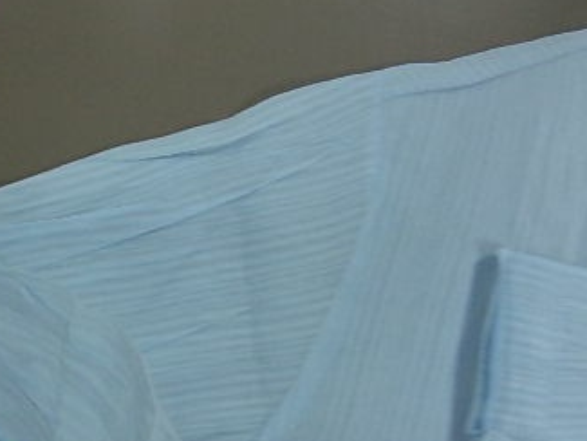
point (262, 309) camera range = 403 mm.
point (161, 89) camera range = 415 mm.
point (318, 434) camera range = 399 mm.
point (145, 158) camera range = 401 mm.
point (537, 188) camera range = 456 mm.
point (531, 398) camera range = 433 mm.
